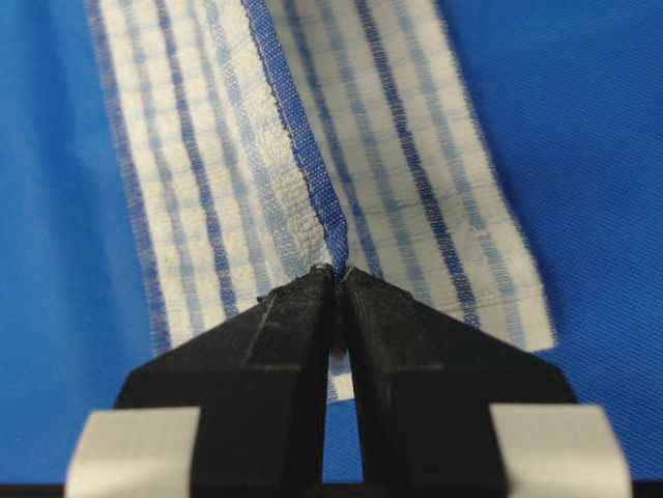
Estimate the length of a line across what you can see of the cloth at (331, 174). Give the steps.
Actual size ≈ 13.9 cm
Endpoints: (123, 176), (493, 174)
Size in pixels = √((493 - 123)² + (176 - 174)²) = 370 px
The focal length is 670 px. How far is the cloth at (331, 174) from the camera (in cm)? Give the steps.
Depth = focal length · actual size / size in pixels = 670 · 13.9 / 370 = 25.2 cm
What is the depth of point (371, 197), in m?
0.245
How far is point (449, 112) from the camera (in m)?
0.246
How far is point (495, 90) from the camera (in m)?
0.248
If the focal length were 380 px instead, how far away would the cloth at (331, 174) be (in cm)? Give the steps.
Depth = focal length · actual size / size in pixels = 380 · 13.9 / 370 = 14.3 cm
